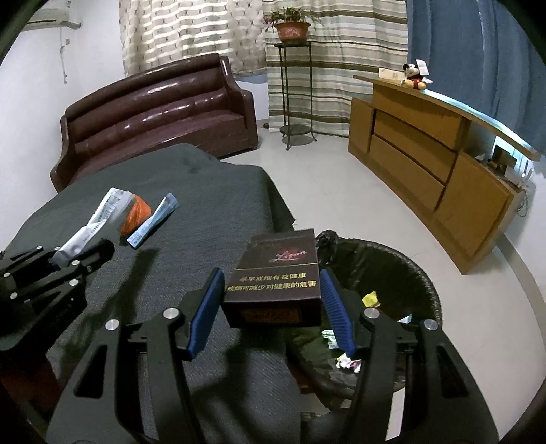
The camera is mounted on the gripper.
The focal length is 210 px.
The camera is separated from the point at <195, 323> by 7.0 centimeters.
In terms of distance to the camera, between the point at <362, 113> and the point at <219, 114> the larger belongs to the point at <219, 114>.
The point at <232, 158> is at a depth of 160.7 centimeters.
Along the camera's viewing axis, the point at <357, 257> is 30.0 centimeters out.
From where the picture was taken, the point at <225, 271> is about 16.9 centimeters away.
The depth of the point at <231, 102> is 158.5 centimeters.
